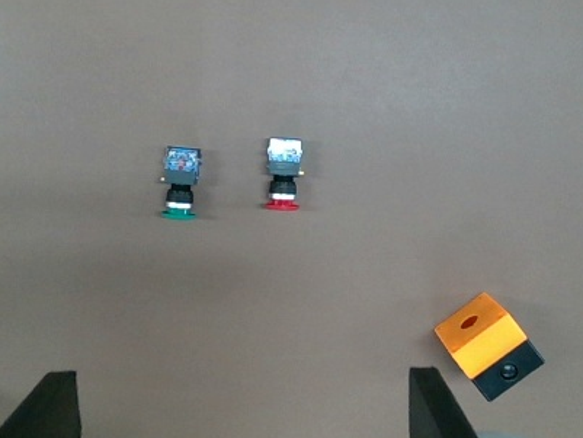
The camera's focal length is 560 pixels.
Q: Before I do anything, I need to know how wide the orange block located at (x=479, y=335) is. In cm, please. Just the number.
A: 6.8
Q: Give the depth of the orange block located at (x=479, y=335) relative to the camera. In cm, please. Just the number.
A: 56.5
